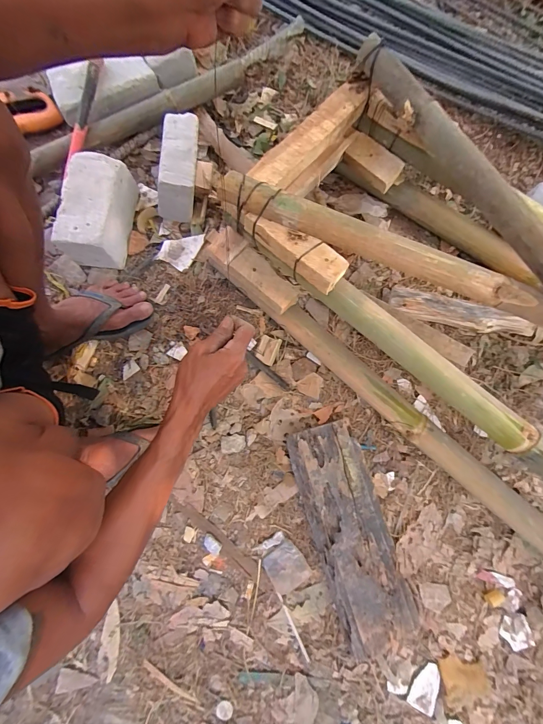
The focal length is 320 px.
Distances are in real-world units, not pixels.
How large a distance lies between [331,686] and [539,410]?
2.155ft

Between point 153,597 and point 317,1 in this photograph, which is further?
point 317,1

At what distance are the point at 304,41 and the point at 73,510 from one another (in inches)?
41.44

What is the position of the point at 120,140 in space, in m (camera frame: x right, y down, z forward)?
(-0.335, -0.492, 0.703)

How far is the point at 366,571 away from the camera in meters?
0.55

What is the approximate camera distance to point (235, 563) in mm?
598

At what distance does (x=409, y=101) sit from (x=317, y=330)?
40.9cm

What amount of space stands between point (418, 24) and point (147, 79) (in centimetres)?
63.3

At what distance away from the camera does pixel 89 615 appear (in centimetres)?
32.4

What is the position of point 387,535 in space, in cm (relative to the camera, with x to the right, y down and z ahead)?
(21.2, 31.5, 57.7)

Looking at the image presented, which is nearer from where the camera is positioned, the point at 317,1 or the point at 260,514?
the point at 260,514

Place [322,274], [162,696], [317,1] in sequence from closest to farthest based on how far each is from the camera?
[322,274] → [162,696] → [317,1]

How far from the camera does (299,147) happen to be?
0.56m

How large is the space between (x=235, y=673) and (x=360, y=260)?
83.5 cm

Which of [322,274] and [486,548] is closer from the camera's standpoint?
[322,274]

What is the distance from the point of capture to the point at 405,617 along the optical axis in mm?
544

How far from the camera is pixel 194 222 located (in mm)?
705

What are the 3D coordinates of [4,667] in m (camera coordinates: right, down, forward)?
(-0.198, 0.226, 0.235)

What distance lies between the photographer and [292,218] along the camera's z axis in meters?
0.51

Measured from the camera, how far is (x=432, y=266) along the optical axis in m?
0.51

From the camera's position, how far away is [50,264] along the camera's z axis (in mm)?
677

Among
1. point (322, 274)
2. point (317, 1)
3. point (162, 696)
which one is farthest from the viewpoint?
point (317, 1)

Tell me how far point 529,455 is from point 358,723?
550mm
